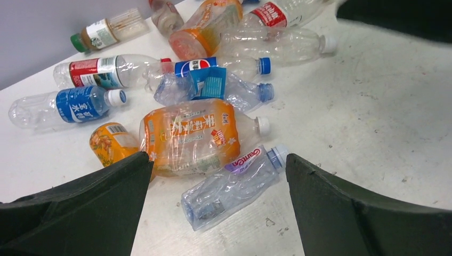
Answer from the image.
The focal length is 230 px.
The approach depth from the fingertips to the fat orange bottle at <189, 136> is about 129 mm.
Horizontally, the fat orange bottle at <189, 136> is offset from the gripper to the left.
